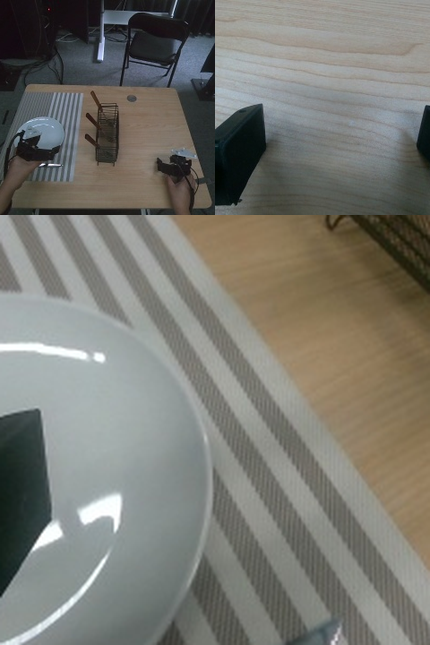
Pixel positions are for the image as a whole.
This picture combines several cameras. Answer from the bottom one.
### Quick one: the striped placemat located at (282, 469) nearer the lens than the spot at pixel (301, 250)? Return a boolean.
true

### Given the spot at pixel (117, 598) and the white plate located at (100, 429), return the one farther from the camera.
the white plate located at (100, 429)

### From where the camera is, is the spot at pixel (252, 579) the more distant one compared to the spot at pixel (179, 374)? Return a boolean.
false

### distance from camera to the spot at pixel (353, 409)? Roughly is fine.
0.24 meters

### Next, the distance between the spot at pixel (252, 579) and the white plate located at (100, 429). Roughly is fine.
0.10 meters

